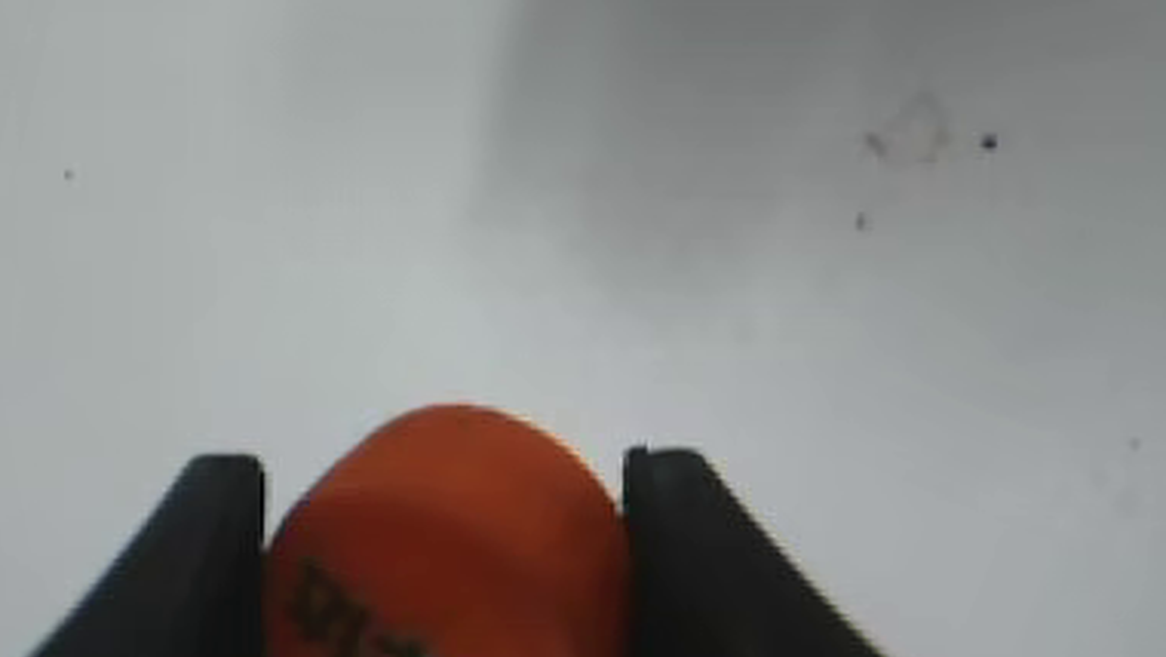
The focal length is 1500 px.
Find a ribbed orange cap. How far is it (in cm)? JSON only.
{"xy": [446, 578], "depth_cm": 10.3}
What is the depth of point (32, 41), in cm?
17.1
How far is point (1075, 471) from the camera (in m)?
0.144
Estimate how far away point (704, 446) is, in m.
0.155
